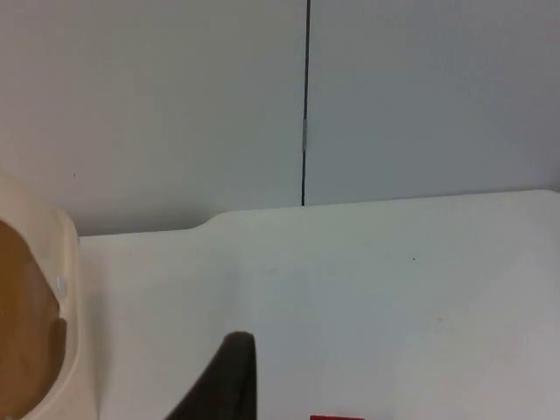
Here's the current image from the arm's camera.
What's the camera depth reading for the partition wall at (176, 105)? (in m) 0.587
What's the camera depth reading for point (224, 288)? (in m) 0.632
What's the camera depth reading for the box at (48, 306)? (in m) 0.433
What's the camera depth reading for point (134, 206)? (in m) 0.700
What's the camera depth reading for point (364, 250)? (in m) 0.675
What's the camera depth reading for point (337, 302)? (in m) 0.616
